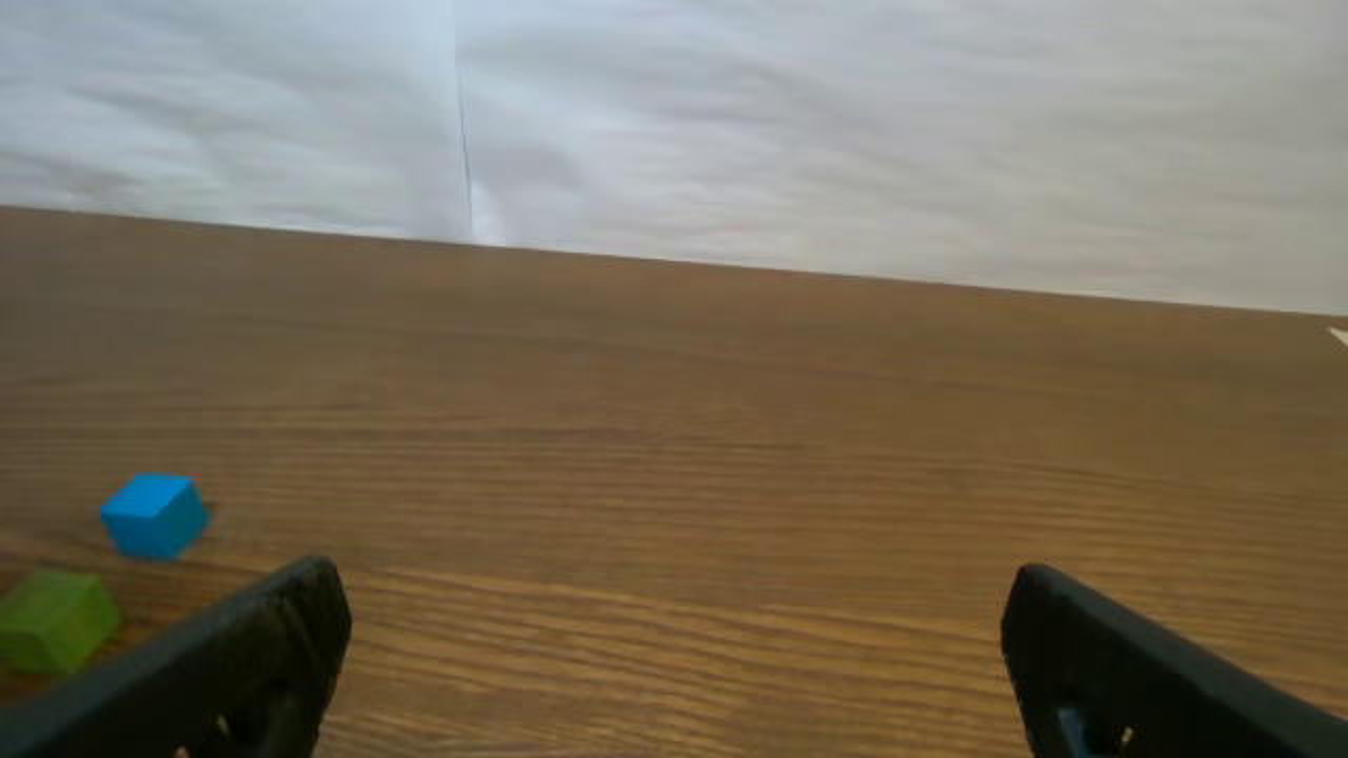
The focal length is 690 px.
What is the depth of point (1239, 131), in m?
0.530
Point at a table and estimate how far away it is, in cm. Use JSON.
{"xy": [738, 424], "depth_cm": 42.6}
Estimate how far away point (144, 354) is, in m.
0.459
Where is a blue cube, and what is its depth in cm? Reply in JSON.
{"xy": [154, 516], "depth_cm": 30.5}
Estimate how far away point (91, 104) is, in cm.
61.0
